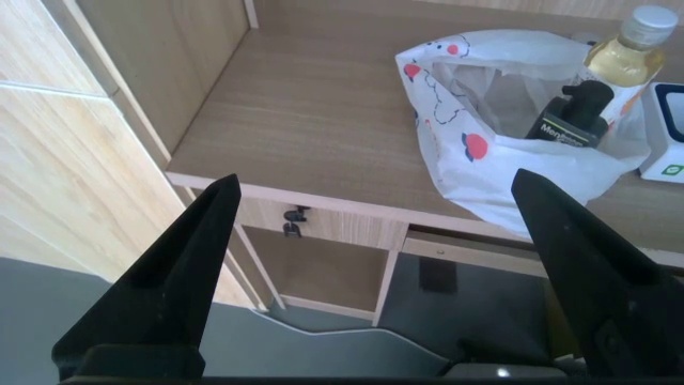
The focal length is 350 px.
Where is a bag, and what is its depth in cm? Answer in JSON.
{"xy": [483, 76], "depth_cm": 53.4}
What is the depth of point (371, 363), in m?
0.984
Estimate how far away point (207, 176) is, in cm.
44.3
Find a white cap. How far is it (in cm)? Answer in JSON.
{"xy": [647, 28], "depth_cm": 32.9}
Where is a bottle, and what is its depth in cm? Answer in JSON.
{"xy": [625, 59], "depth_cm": 35.1}
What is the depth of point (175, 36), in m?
0.434
